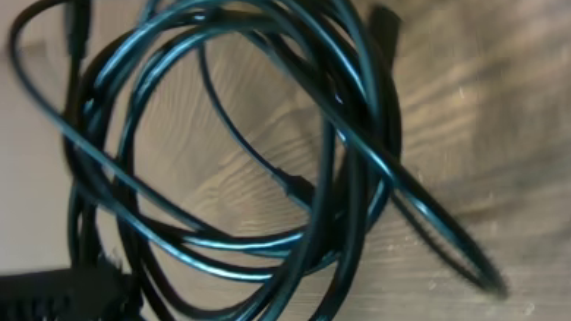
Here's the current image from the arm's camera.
### Pixel (410, 246) vs pixel (523, 18), which is nearer the lens? Answer in JSON.
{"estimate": "pixel (523, 18)"}

### the depth at pixel (514, 84)? Give it in inches. Answer in JSON.
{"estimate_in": 5.9}

### Need depth of pixel (461, 191) from the camera. Give it in inches. Answer in JSON.
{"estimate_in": 7.4}

### Any idea how far pixel (246, 161) is from pixel (523, 18)? Give it in inches. Answer in JSON.
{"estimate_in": 9.5}

### I'd like the distance from the camera to pixel (410, 66). Give it in inches. Answer in JSON.
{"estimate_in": 7.3}

### Estimate, in the real 3D scene, the distance from pixel (461, 191) to pixel (410, 246). Give it in inches. Answer in JSON.
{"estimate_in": 2.1}

